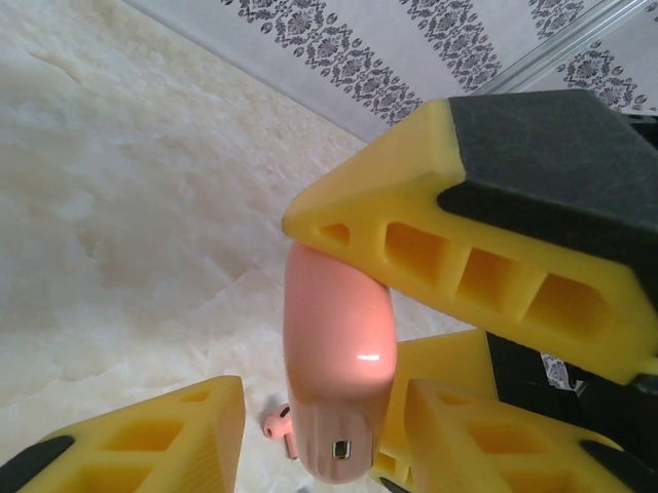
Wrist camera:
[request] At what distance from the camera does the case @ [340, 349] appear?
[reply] 0.067 m.
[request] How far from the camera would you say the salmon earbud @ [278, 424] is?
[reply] 0.233 m.
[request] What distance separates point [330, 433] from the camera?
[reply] 0.075 m.
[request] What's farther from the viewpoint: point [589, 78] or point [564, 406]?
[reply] Point [589, 78].
